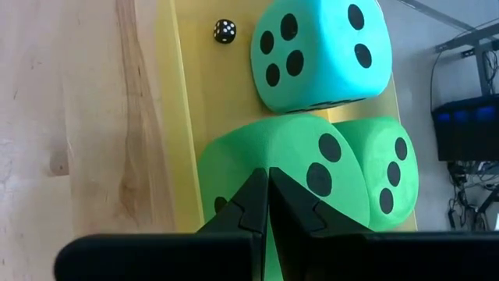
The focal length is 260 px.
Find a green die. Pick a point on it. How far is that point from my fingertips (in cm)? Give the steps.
Where the fingertips would meet: pixel (272, 183), depth: about 10.9 cm
Green die: pixel (376, 136), depth: about 17.3 cm
Forward = object depth - fingertip depth = 17.3 - 10.9 = 6.4 cm
Right of the fingertips: about 7.8 cm
Down from the fingertips: about -2.1 cm
Distance = sqrt(forward^2 + right^2 + down^2) = sqrt(6.4^2 + 7.8^2 + (-2.1)^2) = 10.3 cm
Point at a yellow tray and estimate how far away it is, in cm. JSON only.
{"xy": [212, 104], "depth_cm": 20.2}
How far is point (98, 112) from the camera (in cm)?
16.1
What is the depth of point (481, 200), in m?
2.46
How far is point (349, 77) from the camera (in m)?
0.16
